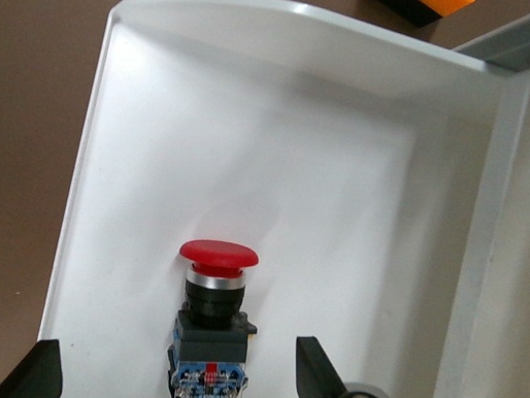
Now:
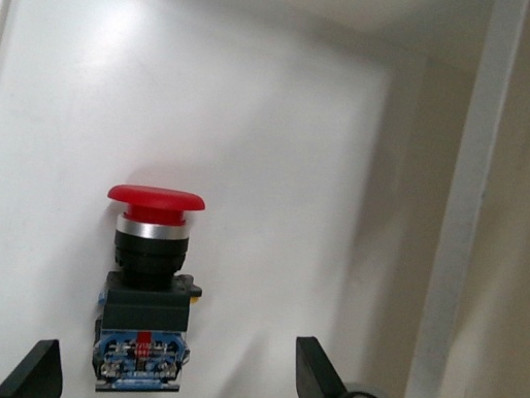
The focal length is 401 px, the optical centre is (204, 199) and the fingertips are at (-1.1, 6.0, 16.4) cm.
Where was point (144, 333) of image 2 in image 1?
[211, 364]
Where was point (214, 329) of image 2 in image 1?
[268, 360]
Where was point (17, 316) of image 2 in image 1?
[105, 346]
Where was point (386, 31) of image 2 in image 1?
[410, 97]
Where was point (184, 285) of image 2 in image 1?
[241, 322]
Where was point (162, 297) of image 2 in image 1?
[225, 335]
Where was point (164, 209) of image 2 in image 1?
[225, 266]
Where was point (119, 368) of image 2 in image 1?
[191, 392]
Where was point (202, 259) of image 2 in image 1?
[256, 299]
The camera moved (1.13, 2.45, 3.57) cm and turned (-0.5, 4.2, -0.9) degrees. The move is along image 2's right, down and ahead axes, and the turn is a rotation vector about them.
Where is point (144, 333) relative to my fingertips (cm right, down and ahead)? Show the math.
Same point in image 1: (211, 364)
Lens distortion: small
Without the rotation = (211, 364) rotated by (0.5, -4.2, 0.9) degrees = (179, 360)
Shift in x = 179 − 144 = 35 px
Pixels from centre = 179 − 204 = -25 px
Depth = (focal length × move right − pixels from centre × move ahead) ÷ shift = (401 × 1.13 − (-25) × 3.57) ÷ 35 = (453.13 − (-89.25)) ÷ 35 = 542.38 ÷ 35 = 15.5 cm
Right of the camera = (x − centre x) × depth ÷ focal length = (144 − 204) × 15.5 ÷ 401 = -2.3 cm
Down from the camera = (y − centre y) × depth ÷ focal length = (333 − 199) × 15.5 ÷ 401 = 5.2 cm
Offset = (right, down, depth) − fingertips = (-2.3, 5.2, 15.5) − (-1.1, 6.0, 16.4) = (-1.2, -0.8, -0.9) cm
Would closing now pinch that exact spot? yes
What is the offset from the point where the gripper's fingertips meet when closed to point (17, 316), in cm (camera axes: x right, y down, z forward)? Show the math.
Same point in image 1: (105, 346)
Lens distortion: small
Without the rotation = (105, 346) rotated by (0.5, -4.2, 0.9) degrees = (71, 343)
Shift in x = 71 − 17 = 54 px
Pixels from centre = 71 − 204 = -133 px
Depth = (focal length × move right − pixels from centre × move ahead) ÷ shift = (401 × 1.13 − (-133) × 3.57) ÷ 54 = (453.13 − (-474.81)) ÷ 54 = 927.94 ÷ 54 = 17.2 cm
Right of the camera = (x − centre x) × depth ÷ focal length = (17 − 204) × 17.2 ÷ 401 = -8.0 cm
Down from the camera = (y − centre y) × depth ÷ focal length = (316 − 199) × 17.2 ÷ 401 = 5.0 cm
Offset = (right, down, depth) − fingertips = (-8.0, 5.0, 17.2) − (-1.1, 6.0, 16.4) = (-6.9, -1.0, 0.8) cm
Would closing now pinch that exact spot? no
